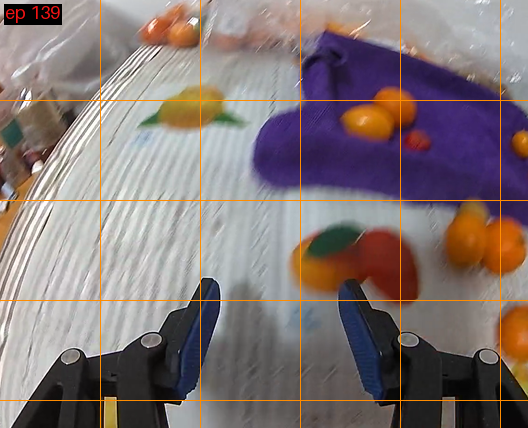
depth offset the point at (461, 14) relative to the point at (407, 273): 0.106 m
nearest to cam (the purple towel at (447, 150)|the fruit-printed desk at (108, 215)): the fruit-printed desk
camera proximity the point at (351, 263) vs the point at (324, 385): the point at (324, 385)
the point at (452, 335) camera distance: 0.134 m
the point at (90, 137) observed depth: 0.200 m
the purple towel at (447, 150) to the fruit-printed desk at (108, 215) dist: 0.284 m
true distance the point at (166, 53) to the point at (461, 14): 0.416 m
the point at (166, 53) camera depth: 0.289 m
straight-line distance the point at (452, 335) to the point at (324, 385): 0.086 m
